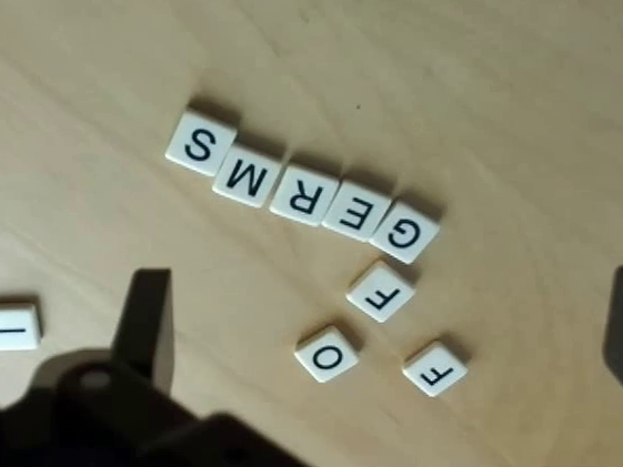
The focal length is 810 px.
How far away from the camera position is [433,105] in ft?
0.877

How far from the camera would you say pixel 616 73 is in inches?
10.57

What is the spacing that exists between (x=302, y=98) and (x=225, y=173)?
3.6cm

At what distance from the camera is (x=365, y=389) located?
325 millimetres

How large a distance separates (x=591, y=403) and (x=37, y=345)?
0.713 ft

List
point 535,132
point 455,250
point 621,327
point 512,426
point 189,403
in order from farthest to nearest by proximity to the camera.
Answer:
point 512,426, point 189,403, point 455,250, point 535,132, point 621,327

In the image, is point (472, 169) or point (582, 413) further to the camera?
point (582, 413)

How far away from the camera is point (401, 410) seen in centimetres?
33.2

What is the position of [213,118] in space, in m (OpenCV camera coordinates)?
(-0.032, -0.038, 0.262)

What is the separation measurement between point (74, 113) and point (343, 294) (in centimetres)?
11.6

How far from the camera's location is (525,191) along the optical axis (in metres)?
0.287

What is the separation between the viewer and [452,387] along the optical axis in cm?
32.8

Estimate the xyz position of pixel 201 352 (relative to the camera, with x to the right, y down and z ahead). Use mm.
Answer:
(-42, 45, 308)

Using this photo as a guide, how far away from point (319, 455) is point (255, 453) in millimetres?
257

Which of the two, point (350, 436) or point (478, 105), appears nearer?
point (478, 105)

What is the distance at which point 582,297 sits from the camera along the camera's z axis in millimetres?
312

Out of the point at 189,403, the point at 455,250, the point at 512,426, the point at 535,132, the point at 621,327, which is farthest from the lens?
the point at 512,426

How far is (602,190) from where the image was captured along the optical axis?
0.290m

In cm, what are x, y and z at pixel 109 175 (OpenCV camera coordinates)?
(-6.8, -1.9, 26.8)

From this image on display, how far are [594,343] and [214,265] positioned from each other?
0.488 ft

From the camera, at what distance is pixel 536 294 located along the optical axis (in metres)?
0.310

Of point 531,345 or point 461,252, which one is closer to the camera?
point 461,252

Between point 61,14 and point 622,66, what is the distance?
0.581 ft
